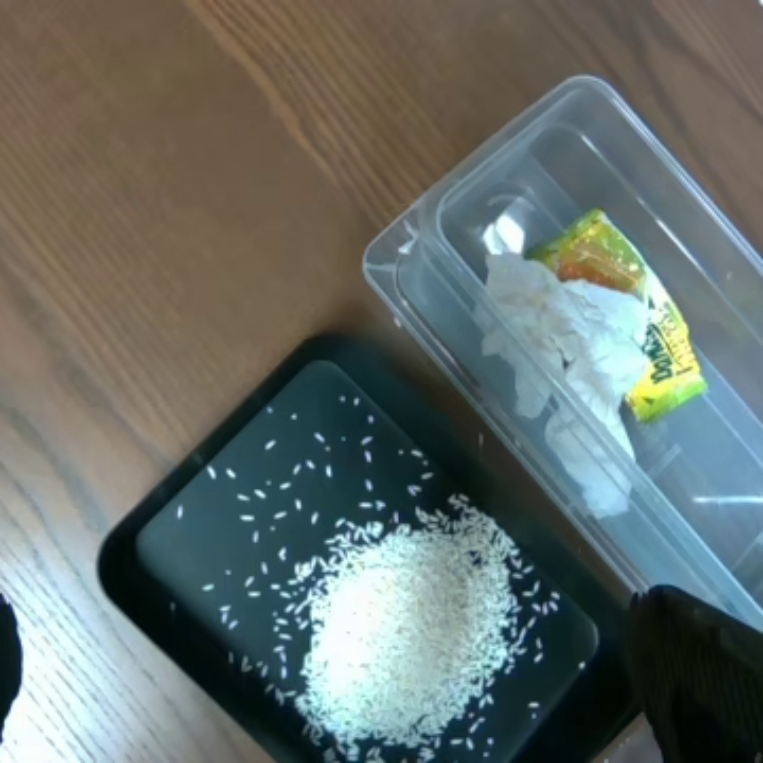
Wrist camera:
The black tray @ x=335, y=393 appears at a camera distance of 41.2 cm.
